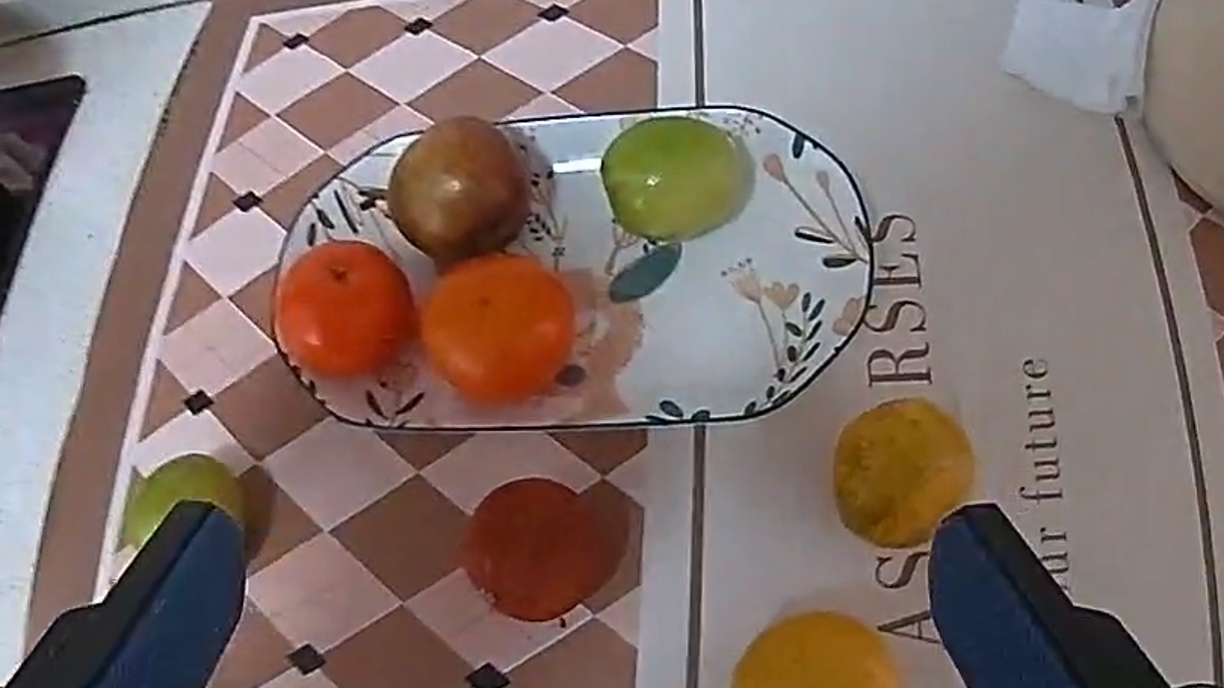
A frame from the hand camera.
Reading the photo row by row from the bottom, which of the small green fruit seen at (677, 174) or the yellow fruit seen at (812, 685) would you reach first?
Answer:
the yellow fruit
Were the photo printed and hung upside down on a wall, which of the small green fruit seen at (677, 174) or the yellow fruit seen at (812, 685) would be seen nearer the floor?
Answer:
the small green fruit
